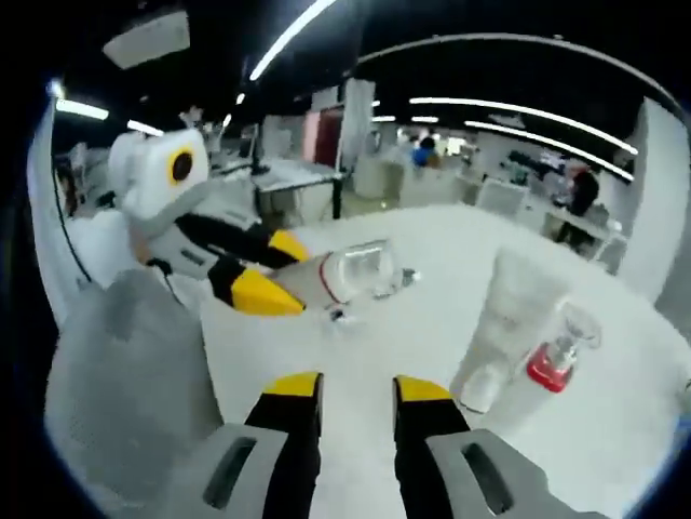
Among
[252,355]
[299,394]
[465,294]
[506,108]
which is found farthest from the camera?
[506,108]

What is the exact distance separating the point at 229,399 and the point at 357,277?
0.227 meters

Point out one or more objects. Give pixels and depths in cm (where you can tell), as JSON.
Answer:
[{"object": "red collar", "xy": [552, 362]}, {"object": "bottle", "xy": [351, 276], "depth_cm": 12.6}, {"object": "white tube", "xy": [502, 325], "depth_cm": 13.6}]

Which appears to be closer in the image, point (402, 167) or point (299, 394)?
point (299, 394)

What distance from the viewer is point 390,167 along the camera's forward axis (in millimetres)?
3231

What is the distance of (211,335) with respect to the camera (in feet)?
0.935

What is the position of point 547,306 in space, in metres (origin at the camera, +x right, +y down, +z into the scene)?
(0.122, 0.023, 0.109)

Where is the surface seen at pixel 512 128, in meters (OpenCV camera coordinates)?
(2.611, -2.434, 2.681)

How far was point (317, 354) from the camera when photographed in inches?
11.06

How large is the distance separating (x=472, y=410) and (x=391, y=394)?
11.7cm

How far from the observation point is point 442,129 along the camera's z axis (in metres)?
3.390

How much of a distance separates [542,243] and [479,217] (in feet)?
0.998

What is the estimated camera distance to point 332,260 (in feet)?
0.425

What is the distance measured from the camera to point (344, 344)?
298 millimetres

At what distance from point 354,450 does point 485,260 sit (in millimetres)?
529

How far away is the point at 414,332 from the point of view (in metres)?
0.321

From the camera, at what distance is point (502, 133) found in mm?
2772
